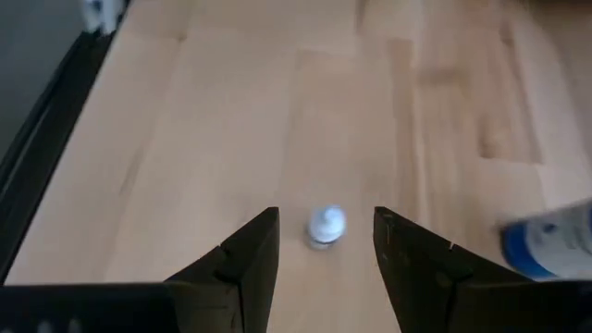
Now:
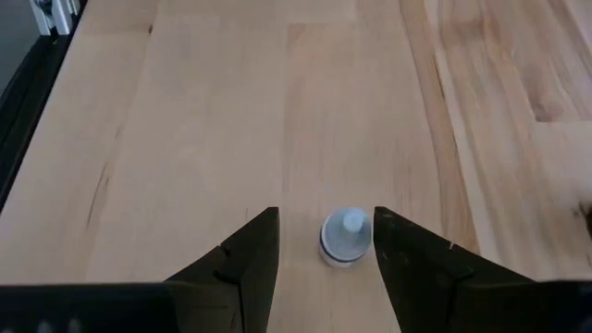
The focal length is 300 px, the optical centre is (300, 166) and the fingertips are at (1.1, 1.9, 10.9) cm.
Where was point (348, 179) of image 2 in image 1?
[331, 184]
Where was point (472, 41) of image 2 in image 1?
[443, 85]
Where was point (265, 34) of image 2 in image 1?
[280, 57]
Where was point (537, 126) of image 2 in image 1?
[480, 161]
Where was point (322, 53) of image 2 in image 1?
[324, 79]
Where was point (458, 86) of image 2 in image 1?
[425, 120]
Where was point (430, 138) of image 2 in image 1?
[397, 161]
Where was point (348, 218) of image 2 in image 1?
[328, 212]
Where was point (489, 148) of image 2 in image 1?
[441, 173]
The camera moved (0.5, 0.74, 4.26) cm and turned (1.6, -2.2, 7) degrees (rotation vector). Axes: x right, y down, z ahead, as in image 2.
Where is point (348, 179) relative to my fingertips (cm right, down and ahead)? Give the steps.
Match in image 1: (331, 184)
Lens distortion: small, but there's too little parallax to triangulate reliably
Depth by eye ≈ 14.5 cm
Right of the camera = (x − centre x) × depth / focal length = (348 − 300) × 14.5 / 300 = 2.3 cm
Down from the camera = (y − centre y) × depth / focal length = (179 − 166) × 14.5 / 300 = 0.6 cm
From the fingertips = (right, down, depth) − fingertips = (2.3, 0.6, 14.5) − (1.1, 1.9, 10.9) = (1.2, -1.3, 3.6) cm
If I closed now, would that point be between the fingertips? no
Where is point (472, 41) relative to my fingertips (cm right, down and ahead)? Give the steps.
Match in image 1: (443, 85)
Lens distortion: small
Without the rotation = (443, 85) rotated by (-1.6, 2.2, -7) degrees = (446, 75)
Disparity in y = 75 − 41 = 34 px
Pixels from centre = 75 − 166 = -91 px
Depth = (focal length × move down − pixels from centre × move ahead) / disparity = (300 × 0.74 − (-91) × 4.26) / 34 = (222 − (-387.66)) / 34 = 609.66 / 34 = 17.9 cm
Right of the camera ≈ 10.4 cm
Down from the camera ≈ -7.6 cm
From the fingertips = (right, down, depth) − fingertips = (10.4, -7.6, 17.9) − (1.1, 1.9, 10.9) = (9.3, -9.5, 7.0) cm
If I closed now, would that point be between the fingertips? no
